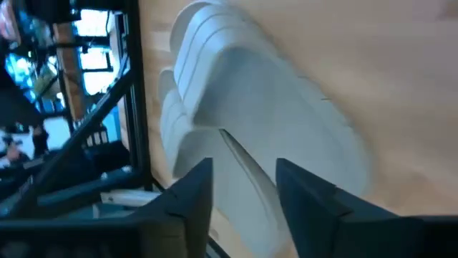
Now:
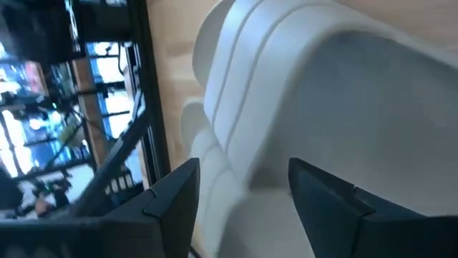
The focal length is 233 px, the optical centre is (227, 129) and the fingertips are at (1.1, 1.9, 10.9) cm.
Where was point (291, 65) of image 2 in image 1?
[212, 60]
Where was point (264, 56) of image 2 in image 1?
[204, 52]
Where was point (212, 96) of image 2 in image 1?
[179, 68]
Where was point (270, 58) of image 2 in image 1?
[206, 54]
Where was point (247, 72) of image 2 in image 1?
[196, 58]
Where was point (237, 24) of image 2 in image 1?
[196, 27]
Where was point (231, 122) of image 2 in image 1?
[186, 87]
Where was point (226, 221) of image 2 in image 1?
[180, 145]
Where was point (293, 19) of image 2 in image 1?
[220, 33]
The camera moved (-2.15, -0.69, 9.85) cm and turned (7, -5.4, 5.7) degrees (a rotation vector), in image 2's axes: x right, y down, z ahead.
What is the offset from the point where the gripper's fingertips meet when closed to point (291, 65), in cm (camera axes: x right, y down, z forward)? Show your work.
Match in image 1: (212, 60)
Lens distortion: small
Without the rotation = (212, 60) rotated by (-7, 5.4, -5.7) degrees = (229, 91)
Disparity in x = 229 − 291 = -62 px
Pixels from centre = 229 − 227 = 2 px
Depth = (focal length × move right − pixels from centre × move ahead) ÷ disparity = (233 × (-2.15) − 2 × 9.85) ÷ (-62) = (-500.95 − 19.7) ÷ (-62) = -520.65 ÷ (-62) = 8.4 cm
Right of the camera = (x − centre x) × depth ÷ focal length = (291 − 227) × 8.4 ÷ 233 = 2.3 cm
Down from the camera = (y − centre y) × depth ÷ focal length = (65 − 129) × 8.4 ÷ 233 = -2.3 cm
From the fingertips = (right, down, depth) − fingertips = (2.3, -2.3, 8.4) − (1.1, 1.9, 10.9) = (1.2, -4.2, -2.5) cm
Would the fingertips close on that exact spot? no
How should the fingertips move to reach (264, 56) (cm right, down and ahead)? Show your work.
Match in image 1: (204, 52)
Lens distortion: small
Without the rotation = (204, 52) rotated by (-7, 5.4, -5.7) degrees = (221, 84)
Disparity in x = 221 − 264 = -43 px
Pixels from centre = 221 − 227 = -6 px
Depth = (focal length × move right − pixels from centre × move ahead) ÷ disparity = (233 × (-2.15) − (-6) × 9.85) ÷ (-43) = (-500.95 − (-59.1)) ÷ (-43) = -441.85 ÷ (-43) = 10.3 cm
Right of the camera = (x − centre x) × depth ÷ focal length = (264 − 227) × 10.3 ÷ 233 = 1.6 cm
Down from the camera = (y − centre y) × depth ÷ focal length = (56 − 129) × 10.3 ÷ 233 = -3.2 cm
From the fingertips = (right, down, depth) − fingertips = (1.6, -3.2, 10.3) − (1.1, 1.9, 10.9) = (0.5, -5.1, -0.6) cm
Would the fingertips close on that exact spot? no
